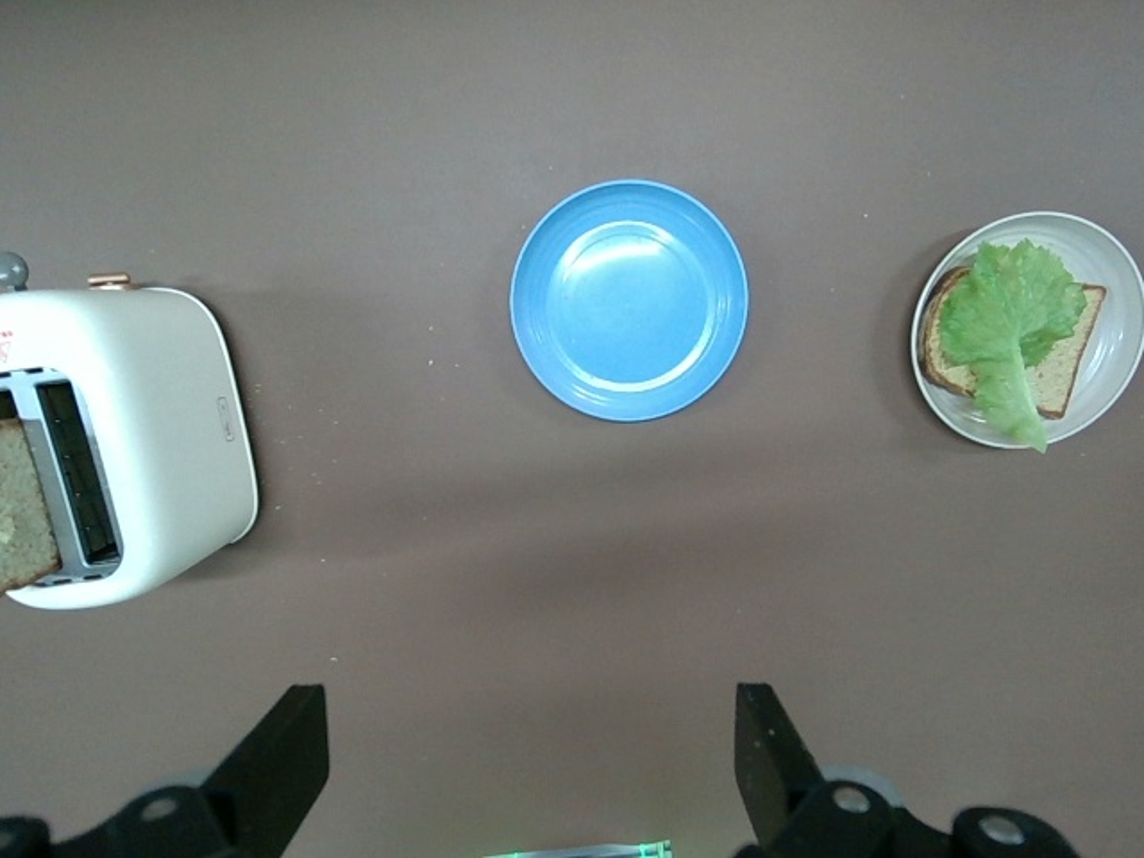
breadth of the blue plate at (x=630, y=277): 199 mm
